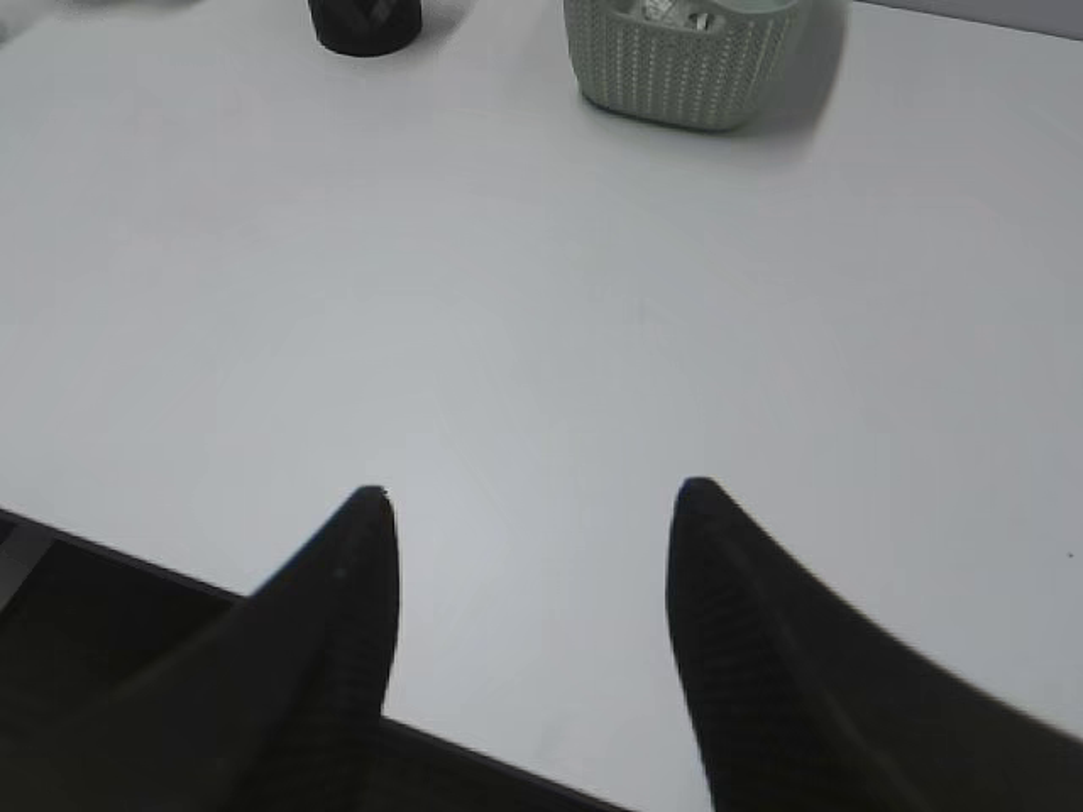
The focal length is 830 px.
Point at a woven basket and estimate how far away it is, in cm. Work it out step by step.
Pixel: (686, 76)
Edge pixels: (572, 65), (782, 65)
Apparent span = 782 - 572 = 210 px
Physical span ≈ 12.7 cm
Distance from the camera = focal length × physical span / apparent span = 830 × 12.7 / 210 = 50.2 cm
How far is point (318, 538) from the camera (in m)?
0.10
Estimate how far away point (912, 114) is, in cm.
54.1
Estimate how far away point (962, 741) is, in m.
0.06
